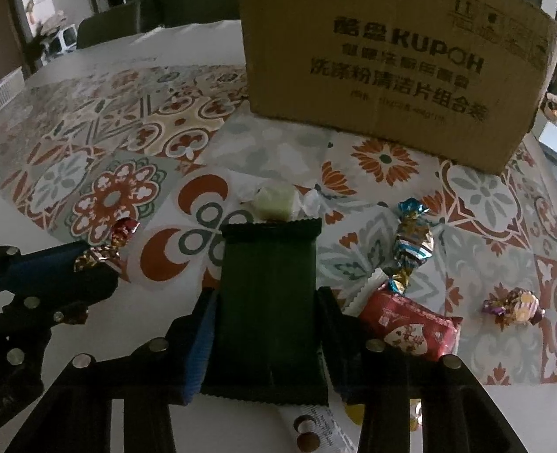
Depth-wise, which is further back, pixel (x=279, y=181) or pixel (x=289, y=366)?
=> The more distant is pixel (x=279, y=181).
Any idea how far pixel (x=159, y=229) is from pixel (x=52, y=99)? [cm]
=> Around 45.9 centimeters, point to point.
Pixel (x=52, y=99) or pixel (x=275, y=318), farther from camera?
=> Probably pixel (x=52, y=99).
